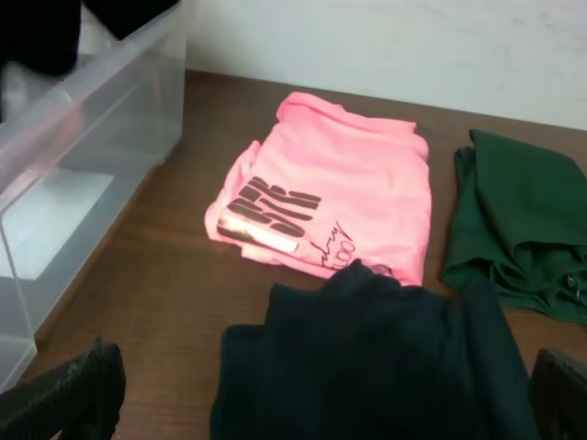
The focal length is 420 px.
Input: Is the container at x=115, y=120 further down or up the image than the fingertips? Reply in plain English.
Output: In the image, the container at x=115, y=120 appears further up.
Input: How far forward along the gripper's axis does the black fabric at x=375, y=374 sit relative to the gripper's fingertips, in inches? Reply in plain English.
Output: Only counting the approach direction, the black fabric at x=375, y=374 is forward of the fingertip plane by 4.4 in.
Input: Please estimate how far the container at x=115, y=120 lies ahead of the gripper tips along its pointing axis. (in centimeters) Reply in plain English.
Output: The gripper's remaining advance to be level with the container at x=115, y=120 is 20.7 cm.
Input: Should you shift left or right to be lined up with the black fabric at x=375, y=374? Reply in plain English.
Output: In this image, the black fabric at x=375, y=374 sits on the gripper's right.
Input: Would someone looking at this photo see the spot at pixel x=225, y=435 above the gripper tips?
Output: No.
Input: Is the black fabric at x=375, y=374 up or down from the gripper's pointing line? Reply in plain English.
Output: In gripper coordinates, the vertical direction toward the black fabric at x=375, y=374 is down.
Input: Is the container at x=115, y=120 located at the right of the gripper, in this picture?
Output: No
